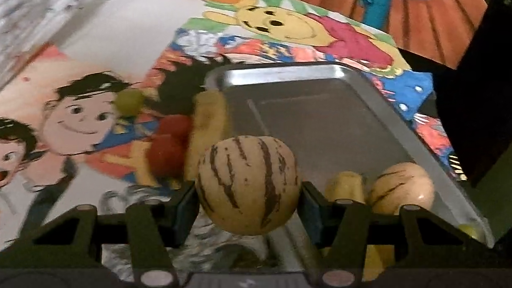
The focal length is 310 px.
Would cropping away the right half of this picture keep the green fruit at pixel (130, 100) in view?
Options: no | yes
yes
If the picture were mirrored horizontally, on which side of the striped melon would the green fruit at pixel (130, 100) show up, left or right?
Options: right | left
right
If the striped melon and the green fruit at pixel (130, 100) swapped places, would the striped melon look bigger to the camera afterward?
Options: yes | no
no
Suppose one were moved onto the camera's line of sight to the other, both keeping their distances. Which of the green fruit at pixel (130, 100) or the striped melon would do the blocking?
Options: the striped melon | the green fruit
the striped melon
